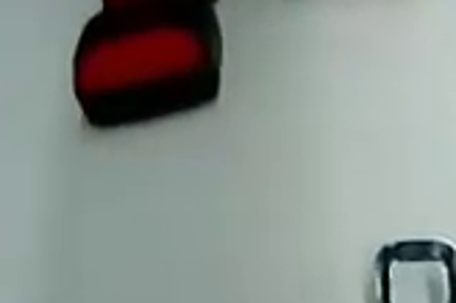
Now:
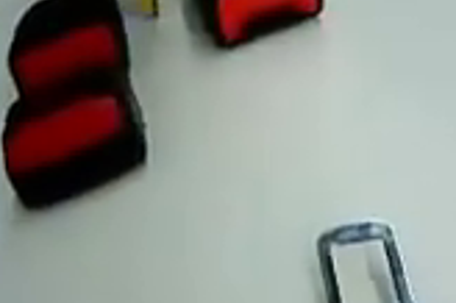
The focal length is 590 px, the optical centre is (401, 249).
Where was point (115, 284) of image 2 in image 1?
[163, 221]
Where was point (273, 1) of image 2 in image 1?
out of view
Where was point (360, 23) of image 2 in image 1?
out of view
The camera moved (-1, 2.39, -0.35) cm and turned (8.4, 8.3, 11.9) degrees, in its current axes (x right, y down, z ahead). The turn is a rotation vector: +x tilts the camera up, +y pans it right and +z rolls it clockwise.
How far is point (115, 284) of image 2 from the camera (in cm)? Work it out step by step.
Match in image 1: (163, 221)
Lens distortion: too large to triangulate
Depth by eye ~ 17.0 cm
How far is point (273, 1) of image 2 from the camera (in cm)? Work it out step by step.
Match in image 1: out of view, so can't triangulate
Depth by eye ~ 22.9 cm
